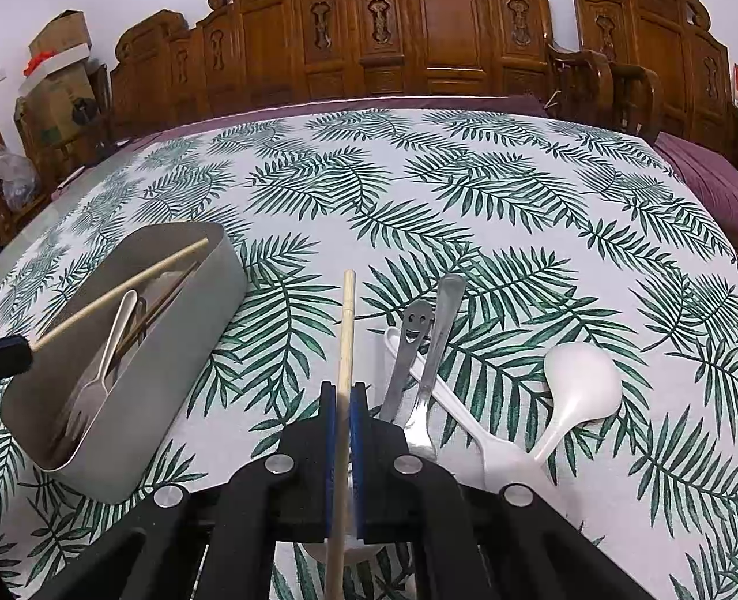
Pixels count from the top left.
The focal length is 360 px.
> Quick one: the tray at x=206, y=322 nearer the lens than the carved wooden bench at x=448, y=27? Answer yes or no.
Yes
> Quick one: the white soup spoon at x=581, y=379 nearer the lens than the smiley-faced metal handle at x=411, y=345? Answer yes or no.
Yes
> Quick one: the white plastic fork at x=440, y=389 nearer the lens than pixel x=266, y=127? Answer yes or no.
Yes
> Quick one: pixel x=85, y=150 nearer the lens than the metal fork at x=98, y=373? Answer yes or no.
No
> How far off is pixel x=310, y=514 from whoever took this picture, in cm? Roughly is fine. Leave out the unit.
7
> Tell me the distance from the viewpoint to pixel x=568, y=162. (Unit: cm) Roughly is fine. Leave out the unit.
38
